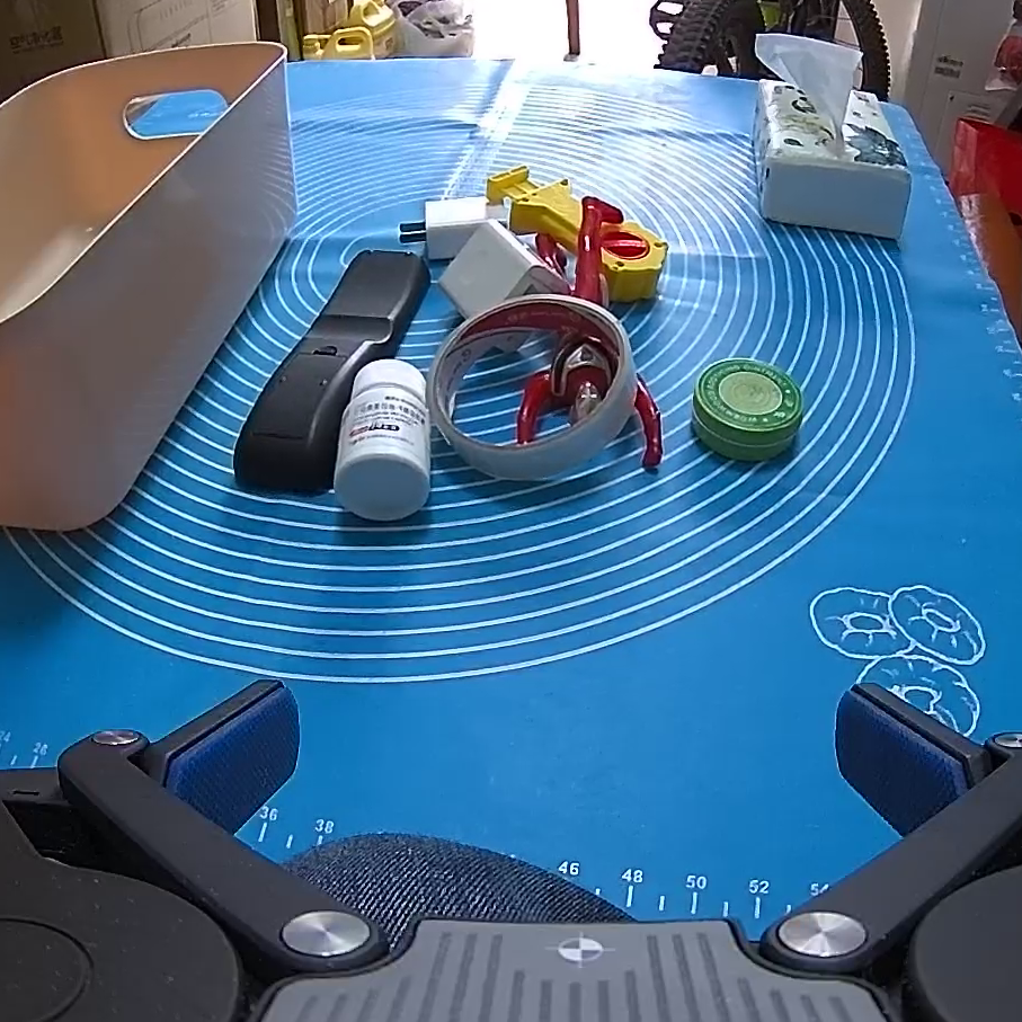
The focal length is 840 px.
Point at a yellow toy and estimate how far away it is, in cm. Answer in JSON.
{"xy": [549, 212], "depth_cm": 43.8}
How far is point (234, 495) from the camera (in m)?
0.342
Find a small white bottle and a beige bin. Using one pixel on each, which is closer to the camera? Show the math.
Small white bottle: pixel (387, 461), depth ≈ 31.0 cm
Beige bin: pixel (5, 338), depth ≈ 23.7 cm
Compare the depths: 23.7 < 31.0
Closer to the camera: beige bin
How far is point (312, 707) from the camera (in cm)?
27.7
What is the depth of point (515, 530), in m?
0.332
